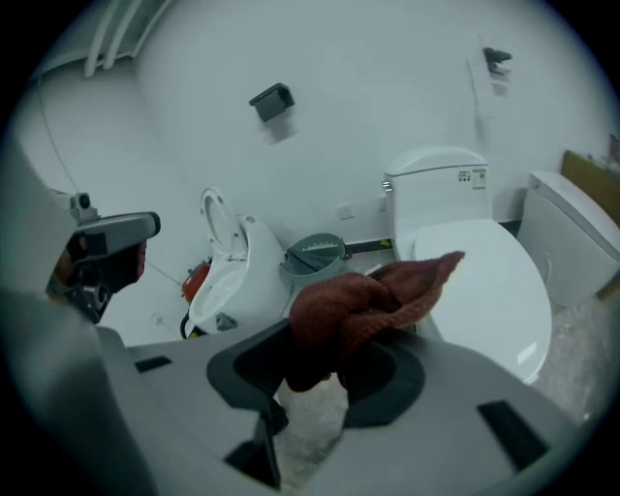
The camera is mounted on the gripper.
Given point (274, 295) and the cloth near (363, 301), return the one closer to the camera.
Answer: the cloth near (363, 301)
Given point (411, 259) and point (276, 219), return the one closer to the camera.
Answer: point (411, 259)
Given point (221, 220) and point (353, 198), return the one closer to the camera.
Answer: point (221, 220)
